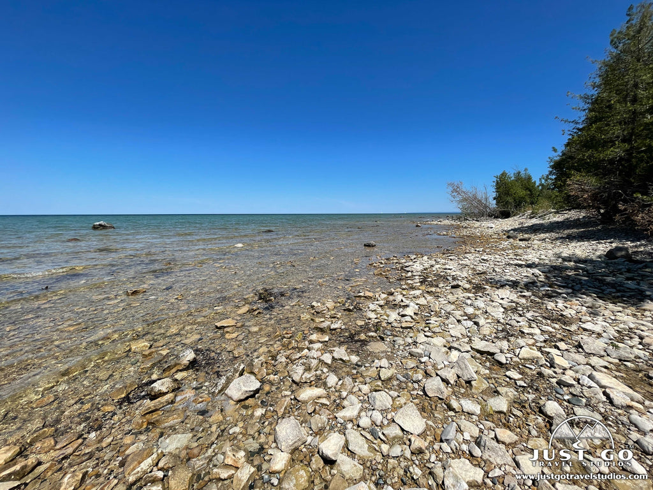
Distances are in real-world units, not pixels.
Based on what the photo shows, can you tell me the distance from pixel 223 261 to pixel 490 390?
12.2 m

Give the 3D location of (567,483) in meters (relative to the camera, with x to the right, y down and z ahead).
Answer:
(2.01, 1.99, 1.96)

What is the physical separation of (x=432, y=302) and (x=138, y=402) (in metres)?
5.96

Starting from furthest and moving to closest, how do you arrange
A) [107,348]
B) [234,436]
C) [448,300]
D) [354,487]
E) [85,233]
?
1. [85,233]
2. [448,300]
3. [107,348]
4. [234,436]
5. [354,487]

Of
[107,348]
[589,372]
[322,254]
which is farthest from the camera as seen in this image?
[322,254]

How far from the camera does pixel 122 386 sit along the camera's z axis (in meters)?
3.62

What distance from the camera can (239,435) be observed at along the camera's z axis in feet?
8.80

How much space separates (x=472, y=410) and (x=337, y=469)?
1721 millimetres

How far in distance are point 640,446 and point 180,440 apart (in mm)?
4547

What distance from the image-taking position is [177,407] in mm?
3174

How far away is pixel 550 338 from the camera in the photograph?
4.03m

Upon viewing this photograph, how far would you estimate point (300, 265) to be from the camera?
1133cm

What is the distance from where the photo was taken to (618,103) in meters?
12.5

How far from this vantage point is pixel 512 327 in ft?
14.7

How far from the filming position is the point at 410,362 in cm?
373

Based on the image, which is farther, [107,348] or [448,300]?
[448,300]

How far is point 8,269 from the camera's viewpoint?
1094 centimetres

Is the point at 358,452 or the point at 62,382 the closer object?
the point at 358,452

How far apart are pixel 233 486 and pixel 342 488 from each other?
0.99 m

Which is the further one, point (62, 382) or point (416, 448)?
point (62, 382)

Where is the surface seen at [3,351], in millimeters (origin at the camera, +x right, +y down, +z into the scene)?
(-6292, 2081, 4574)

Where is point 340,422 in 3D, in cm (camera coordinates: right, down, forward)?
(17, 205, 272)

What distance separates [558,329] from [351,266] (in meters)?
7.25
